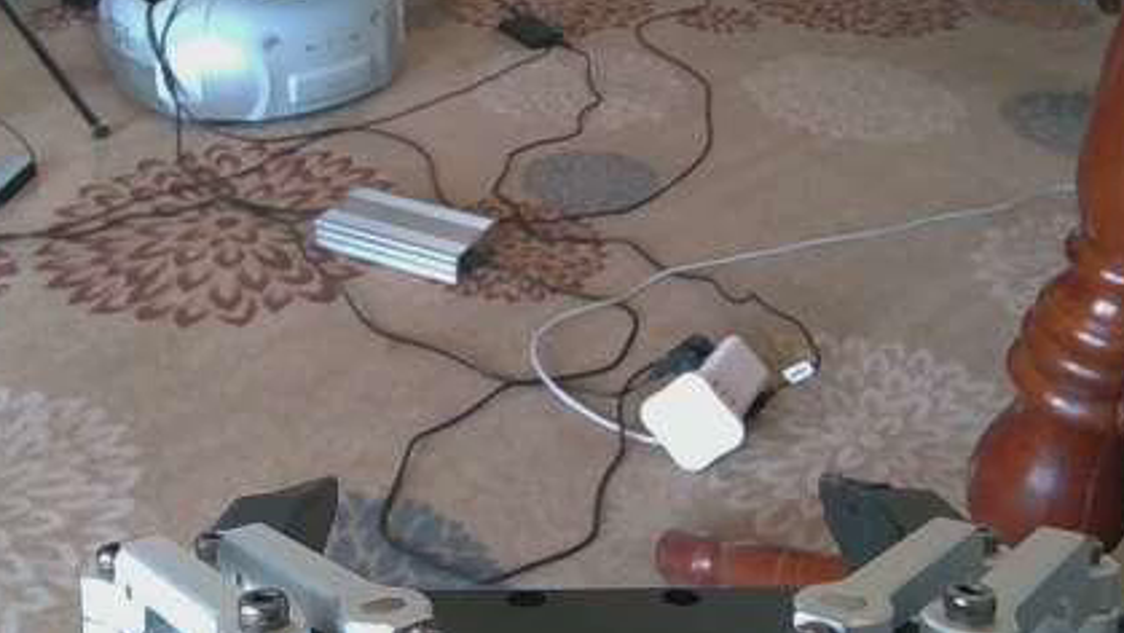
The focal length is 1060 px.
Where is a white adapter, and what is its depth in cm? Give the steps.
Pixel: (696, 414)
Endpoints: (688, 374), (740, 442)
Apparent span = sqrt((740 - 688)**2 + (442 - 374)**2) = 86 px
Real span ~ 9.7 cm
Depth = focal length * real span / apparent span = 1060 * 9.7 / 86 = 119.6 cm
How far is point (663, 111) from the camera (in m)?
2.13
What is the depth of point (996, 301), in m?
1.57
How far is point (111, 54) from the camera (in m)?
2.04
